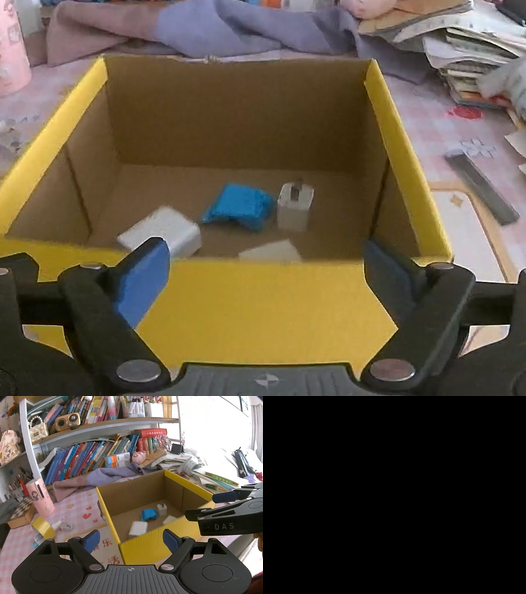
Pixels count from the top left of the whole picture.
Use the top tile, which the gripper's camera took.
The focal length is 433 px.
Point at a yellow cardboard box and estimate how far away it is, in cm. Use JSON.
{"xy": [216, 301], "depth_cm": 20.0}
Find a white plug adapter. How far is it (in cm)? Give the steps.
Location: (295, 207)
Endpoints: (287, 231), (299, 183)
Apparent size = √((299 - 287)² + (231 - 183)²) = 49 px
Physical size ≈ 4.1 cm
Depth = focal length · physical size / apparent size = 433 · 4.1 / 49 = 36.2 cm
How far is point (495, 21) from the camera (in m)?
0.566
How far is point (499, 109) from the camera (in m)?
0.525
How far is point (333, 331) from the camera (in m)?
0.215
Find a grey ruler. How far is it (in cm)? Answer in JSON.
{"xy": [481, 188], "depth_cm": 40.0}
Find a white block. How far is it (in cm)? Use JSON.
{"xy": [169, 220], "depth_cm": 32.6}
